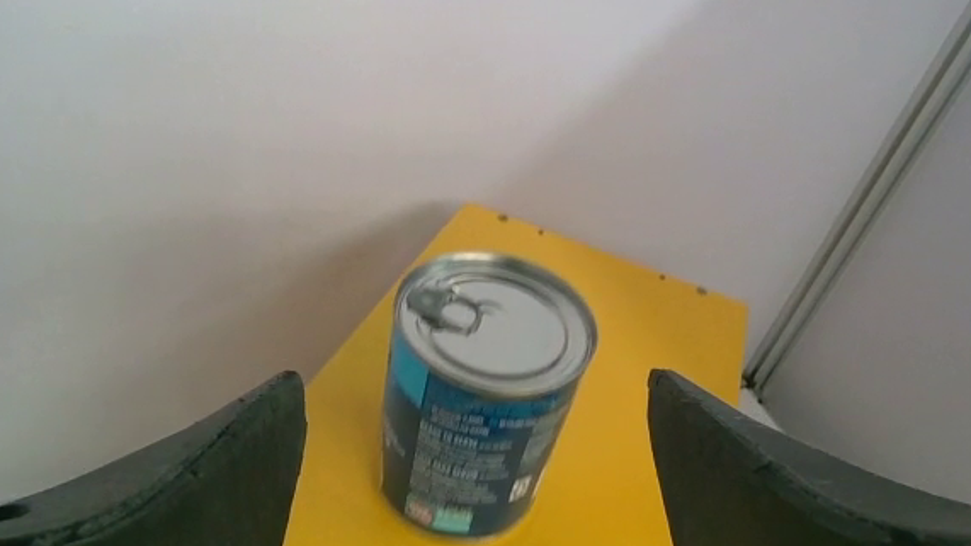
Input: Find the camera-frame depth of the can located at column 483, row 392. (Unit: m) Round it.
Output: The depth is 0.25 meters.
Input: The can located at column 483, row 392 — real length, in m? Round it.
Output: 0.13 meters or so.
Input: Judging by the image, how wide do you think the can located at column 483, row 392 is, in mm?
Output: I'd say 77 millimeters.
